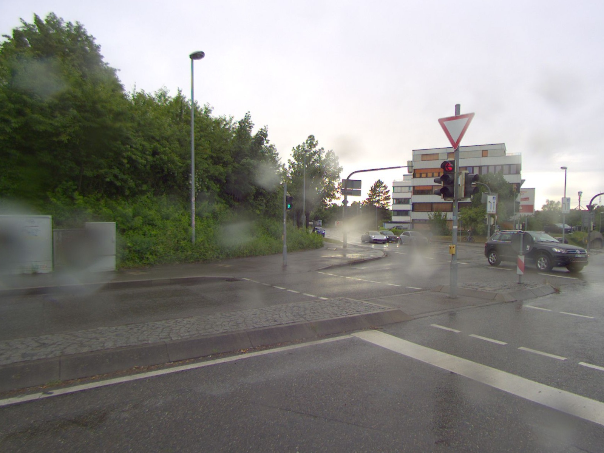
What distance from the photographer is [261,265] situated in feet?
47.2

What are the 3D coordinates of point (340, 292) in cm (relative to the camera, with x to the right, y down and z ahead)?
(92, 150, 881)

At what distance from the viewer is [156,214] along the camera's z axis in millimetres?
16014

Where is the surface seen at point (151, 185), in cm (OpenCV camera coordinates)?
(-676, -176, 1704)

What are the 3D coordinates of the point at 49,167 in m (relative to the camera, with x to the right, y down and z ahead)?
(-10.37, -2.34, 15.70)

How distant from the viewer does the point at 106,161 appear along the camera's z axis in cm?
1453

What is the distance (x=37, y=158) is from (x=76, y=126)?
1715mm

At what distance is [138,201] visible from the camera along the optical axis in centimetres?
1479

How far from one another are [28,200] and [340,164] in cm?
3978

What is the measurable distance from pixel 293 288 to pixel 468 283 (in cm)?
442

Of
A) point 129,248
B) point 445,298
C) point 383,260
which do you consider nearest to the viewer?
point 445,298

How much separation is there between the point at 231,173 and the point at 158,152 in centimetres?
587

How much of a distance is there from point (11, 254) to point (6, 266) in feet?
1.08

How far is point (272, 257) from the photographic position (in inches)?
653

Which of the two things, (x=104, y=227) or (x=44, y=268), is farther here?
(x=104, y=227)

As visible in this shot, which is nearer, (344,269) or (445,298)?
(445,298)

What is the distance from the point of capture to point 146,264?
12811mm

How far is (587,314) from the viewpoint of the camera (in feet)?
21.9

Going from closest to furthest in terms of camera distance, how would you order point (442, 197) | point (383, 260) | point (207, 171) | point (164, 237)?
point (442, 197)
point (164, 237)
point (383, 260)
point (207, 171)

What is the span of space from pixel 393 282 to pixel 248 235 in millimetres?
9275

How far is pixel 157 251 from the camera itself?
13552mm

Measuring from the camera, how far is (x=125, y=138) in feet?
49.7

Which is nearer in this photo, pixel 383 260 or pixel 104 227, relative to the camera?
pixel 104 227
